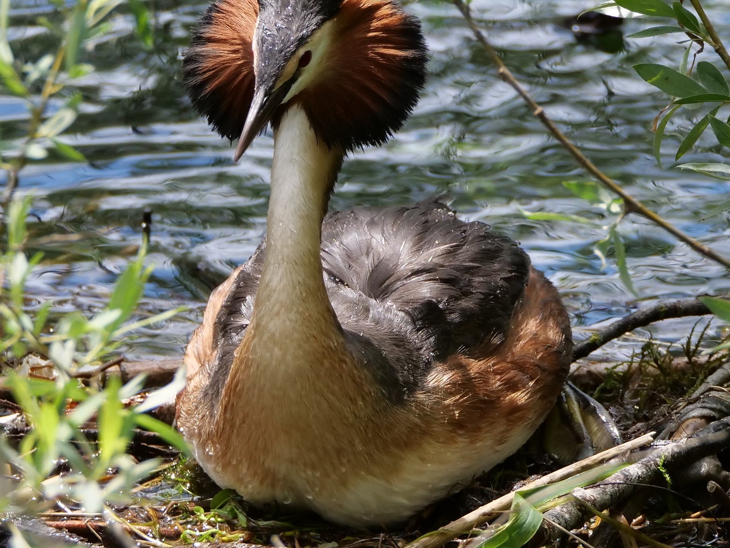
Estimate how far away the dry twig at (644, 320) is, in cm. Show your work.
Edges: (573, 347), (703, 302)
Physical span ~ 7.3 cm
Apparent span = sqrt((703 - 573)**2 + (347 - 302)**2) = 138 px
Focal length ~ 9470 px
Depth = focal length * physical span / apparent span = 9470 * 7.3 / 138 = 500.9 cm
